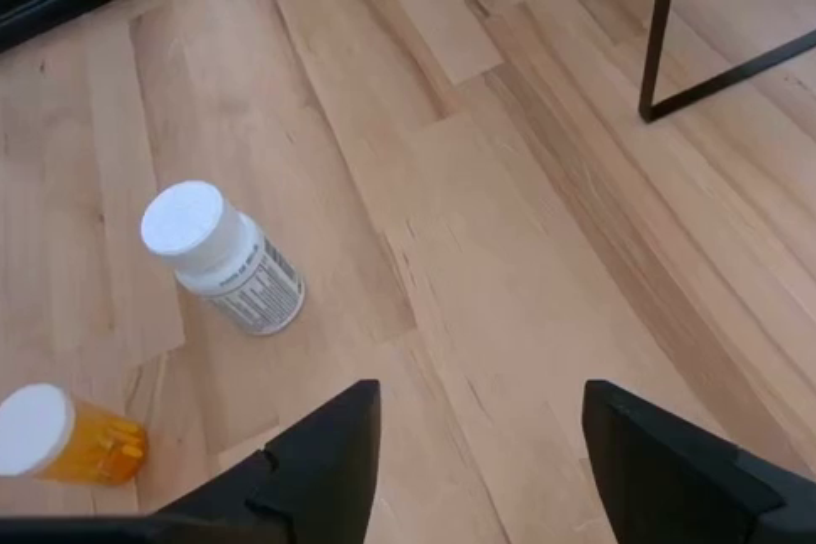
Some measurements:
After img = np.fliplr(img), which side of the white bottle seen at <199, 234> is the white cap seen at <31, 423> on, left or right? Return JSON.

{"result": "right"}

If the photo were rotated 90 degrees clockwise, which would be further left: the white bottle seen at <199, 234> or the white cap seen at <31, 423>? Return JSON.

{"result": "the white cap"}

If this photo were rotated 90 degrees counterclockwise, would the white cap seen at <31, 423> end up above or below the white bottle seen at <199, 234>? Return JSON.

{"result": "below"}

